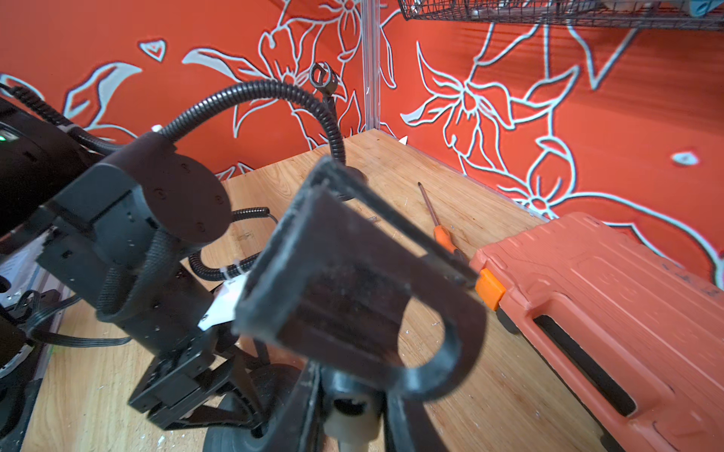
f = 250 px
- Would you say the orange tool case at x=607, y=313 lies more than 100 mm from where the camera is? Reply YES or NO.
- YES.
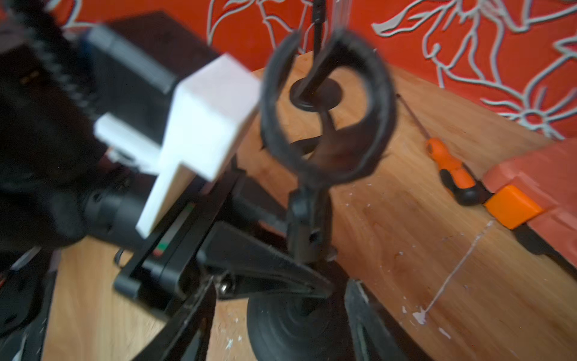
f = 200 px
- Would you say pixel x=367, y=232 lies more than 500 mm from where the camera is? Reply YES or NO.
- NO.
